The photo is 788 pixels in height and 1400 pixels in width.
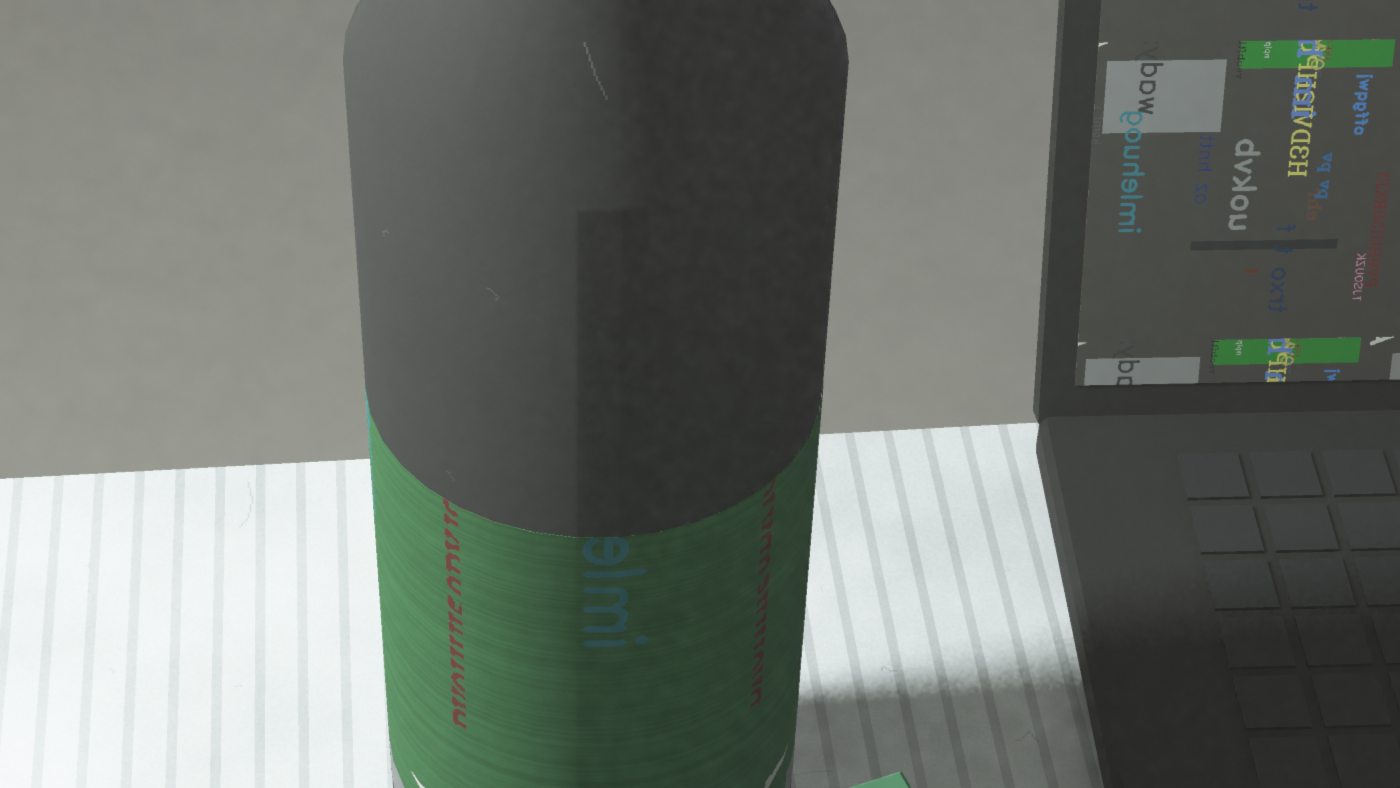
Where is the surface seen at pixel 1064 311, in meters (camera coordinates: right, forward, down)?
(0.094, 0.747, -0.021)

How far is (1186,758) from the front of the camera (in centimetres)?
67.7

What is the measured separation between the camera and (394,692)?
597 millimetres

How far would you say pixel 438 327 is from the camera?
504 mm

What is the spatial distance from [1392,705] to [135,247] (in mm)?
1364

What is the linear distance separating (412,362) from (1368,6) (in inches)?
12.16

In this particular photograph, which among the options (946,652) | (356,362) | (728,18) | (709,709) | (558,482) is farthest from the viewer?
(356,362)

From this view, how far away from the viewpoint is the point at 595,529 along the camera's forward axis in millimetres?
526

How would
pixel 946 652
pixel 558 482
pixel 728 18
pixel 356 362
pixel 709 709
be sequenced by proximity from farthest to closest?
pixel 356 362 → pixel 946 652 → pixel 709 709 → pixel 558 482 → pixel 728 18

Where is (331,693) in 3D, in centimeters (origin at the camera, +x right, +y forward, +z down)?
(-8.9, 70.1, 7.2)

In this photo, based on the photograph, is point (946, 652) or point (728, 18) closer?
point (728, 18)

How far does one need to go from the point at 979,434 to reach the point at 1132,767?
0.127 meters

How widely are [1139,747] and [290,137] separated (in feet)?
4.664

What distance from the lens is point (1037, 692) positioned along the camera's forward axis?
27.86 inches

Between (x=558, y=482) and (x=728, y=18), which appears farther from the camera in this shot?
(x=558, y=482)

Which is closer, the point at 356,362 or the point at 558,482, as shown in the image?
the point at 558,482

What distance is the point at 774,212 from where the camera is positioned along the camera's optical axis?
49.1cm

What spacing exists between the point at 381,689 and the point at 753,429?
208 millimetres

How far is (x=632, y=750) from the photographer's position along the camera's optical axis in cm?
57.0

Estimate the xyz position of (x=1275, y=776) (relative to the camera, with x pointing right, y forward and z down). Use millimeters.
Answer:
(133, 673, 89)

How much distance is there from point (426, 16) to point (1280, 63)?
310 millimetres

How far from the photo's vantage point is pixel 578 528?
52.6cm

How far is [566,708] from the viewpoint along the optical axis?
56.0 centimetres
